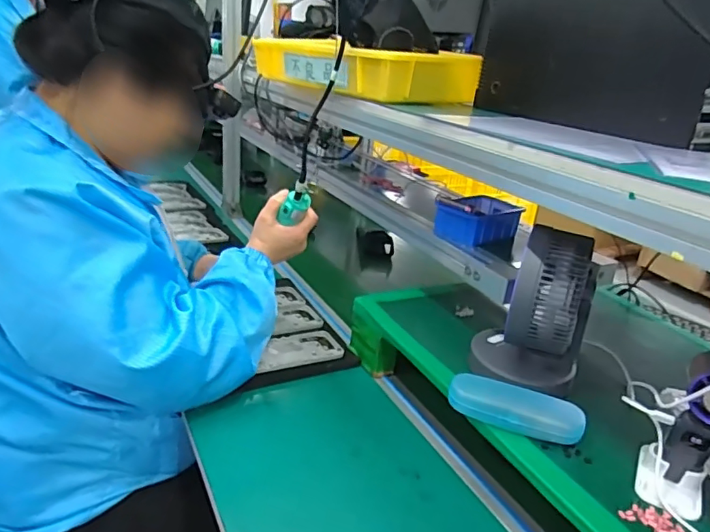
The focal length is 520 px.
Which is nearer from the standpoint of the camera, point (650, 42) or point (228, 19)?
point (650, 42)

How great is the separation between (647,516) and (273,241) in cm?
58.8

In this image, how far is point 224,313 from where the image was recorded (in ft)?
2.35

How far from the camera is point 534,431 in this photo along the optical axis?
1.934 ft

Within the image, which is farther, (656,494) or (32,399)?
(32,399)

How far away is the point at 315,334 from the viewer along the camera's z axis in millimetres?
913

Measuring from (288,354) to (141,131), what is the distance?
408 mm

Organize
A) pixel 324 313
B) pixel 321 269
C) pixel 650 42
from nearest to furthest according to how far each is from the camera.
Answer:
pixel 650 42, pixel 324 313, pixel 321 269

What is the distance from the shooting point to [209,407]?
73.1cm

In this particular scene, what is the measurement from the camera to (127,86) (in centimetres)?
70.0

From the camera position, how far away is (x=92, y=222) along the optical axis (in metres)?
0.60

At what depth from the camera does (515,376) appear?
672 mm

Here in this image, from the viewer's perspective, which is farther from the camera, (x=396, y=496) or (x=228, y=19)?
(x=228, y=19)

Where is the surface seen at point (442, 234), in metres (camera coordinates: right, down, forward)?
(0.147, -0.053, 0.862)

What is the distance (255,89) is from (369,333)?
75.4 cm

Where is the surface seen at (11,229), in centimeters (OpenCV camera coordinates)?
(-39.0, -4.2, 58.5)

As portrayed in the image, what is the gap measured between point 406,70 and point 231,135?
0.76 meters

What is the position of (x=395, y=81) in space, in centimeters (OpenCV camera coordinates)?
(6.4, -28.8, 80.7)

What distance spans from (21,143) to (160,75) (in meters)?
0.20

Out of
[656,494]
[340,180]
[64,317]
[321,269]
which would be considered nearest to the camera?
[656,494]

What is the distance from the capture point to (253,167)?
1898 mm

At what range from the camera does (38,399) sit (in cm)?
66.1

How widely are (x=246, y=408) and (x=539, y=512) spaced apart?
412 mm
